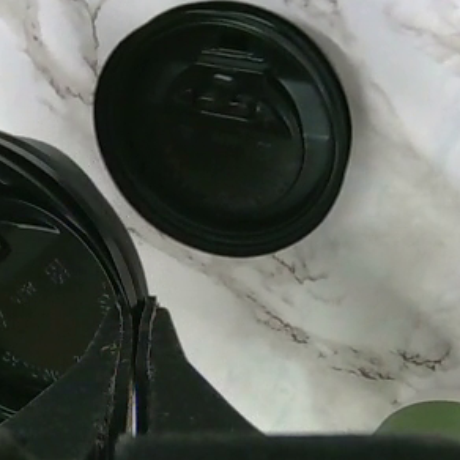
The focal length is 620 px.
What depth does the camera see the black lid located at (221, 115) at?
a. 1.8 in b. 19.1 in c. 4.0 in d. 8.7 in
d. 8.7 in
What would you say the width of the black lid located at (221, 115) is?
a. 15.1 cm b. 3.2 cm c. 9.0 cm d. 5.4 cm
c. 9.0 cm
